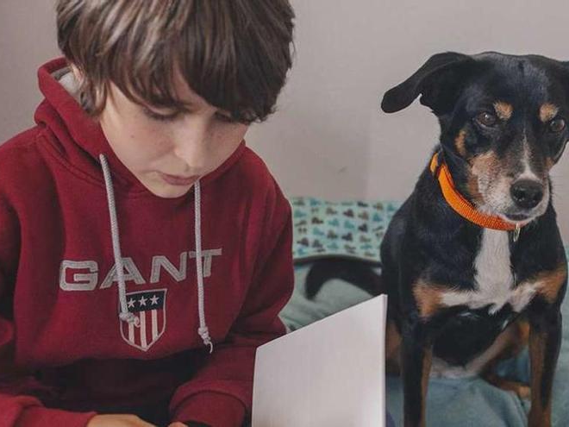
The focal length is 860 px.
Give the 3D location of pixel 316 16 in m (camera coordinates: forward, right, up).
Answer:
(1.77, 0.07, 0.41)

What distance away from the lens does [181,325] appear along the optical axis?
1.09 metres

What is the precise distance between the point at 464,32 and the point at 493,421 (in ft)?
2.71

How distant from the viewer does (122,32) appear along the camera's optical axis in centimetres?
77

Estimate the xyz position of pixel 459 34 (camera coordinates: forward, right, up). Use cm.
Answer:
(180, 37, 37)

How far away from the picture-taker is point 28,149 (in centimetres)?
97

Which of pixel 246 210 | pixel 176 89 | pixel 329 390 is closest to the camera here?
pixel 176 89

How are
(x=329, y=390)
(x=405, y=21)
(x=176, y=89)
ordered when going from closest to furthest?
(x=176, y=89) → (x=329, y=390) → (x=405, y=21)

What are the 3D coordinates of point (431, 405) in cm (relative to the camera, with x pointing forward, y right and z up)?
(144, 25, -32)

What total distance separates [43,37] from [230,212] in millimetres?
845

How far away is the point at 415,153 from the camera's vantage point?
1907 millimetres

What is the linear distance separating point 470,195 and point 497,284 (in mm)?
139

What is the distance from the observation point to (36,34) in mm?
1735

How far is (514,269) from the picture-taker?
1.19 meters

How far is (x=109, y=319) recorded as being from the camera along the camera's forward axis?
1048 mm

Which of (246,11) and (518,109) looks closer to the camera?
(246,11)

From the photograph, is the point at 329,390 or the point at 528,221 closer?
the point at 329,390

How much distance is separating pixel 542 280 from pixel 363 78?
761 millimetres

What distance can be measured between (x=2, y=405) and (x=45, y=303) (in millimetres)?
151

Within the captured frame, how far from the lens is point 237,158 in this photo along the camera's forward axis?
1.07 m

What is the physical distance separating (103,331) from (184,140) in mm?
331

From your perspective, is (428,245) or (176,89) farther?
(428,245)

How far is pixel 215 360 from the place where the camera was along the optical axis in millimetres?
1135
